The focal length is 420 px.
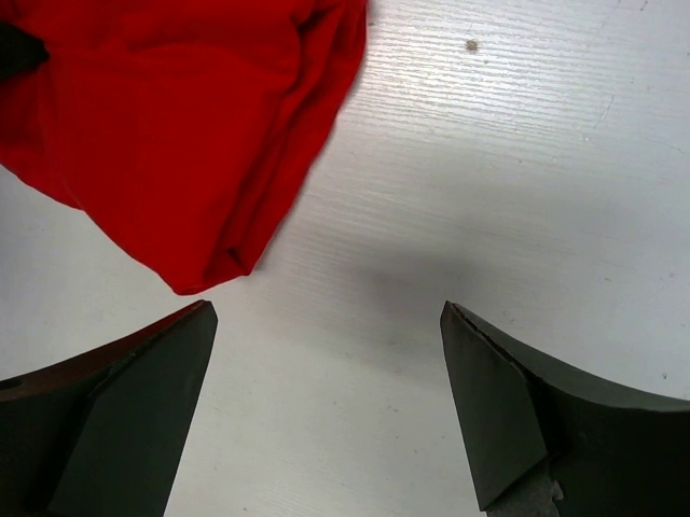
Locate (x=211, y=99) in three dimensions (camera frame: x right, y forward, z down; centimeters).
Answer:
(-7.5, 23.5, -9.3)

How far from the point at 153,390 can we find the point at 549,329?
0.226m

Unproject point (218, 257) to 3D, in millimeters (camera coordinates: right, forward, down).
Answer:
(-79, 264, -4)

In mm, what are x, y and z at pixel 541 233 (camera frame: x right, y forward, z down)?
(111, 237, -18)

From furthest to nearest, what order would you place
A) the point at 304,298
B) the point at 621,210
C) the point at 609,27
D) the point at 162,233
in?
the point at 304,298, the point at 162,233, the point at 621,210, the point at 609,27

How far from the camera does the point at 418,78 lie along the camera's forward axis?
0.230m

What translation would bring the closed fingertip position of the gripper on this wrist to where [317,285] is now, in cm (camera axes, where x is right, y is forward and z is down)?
(-1.2, 13.4, -0.3)

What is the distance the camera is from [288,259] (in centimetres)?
28.3

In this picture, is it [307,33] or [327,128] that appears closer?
[307,33]

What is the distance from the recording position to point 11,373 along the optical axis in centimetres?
39.3

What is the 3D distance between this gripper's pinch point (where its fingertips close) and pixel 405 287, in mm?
126

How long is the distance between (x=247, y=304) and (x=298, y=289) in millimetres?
42

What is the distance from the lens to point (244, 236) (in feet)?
0.884

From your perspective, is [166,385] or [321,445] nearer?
[166,385]

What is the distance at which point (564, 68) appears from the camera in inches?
8.31

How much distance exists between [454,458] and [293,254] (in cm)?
18.2

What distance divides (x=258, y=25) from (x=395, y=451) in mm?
288

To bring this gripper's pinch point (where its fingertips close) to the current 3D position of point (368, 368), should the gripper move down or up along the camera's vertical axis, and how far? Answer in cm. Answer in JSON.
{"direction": "down", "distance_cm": 5.5}

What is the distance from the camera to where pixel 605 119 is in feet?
0.699

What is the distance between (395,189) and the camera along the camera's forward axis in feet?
0.823

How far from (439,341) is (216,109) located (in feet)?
0.638

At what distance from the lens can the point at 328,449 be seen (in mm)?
322

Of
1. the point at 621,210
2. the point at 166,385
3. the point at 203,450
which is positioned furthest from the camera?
the point at 203,450

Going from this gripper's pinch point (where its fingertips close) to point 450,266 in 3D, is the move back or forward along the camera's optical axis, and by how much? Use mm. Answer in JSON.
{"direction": "forward", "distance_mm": 107}

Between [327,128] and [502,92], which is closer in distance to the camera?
[502,92]

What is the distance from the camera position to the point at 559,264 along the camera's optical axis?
239mm
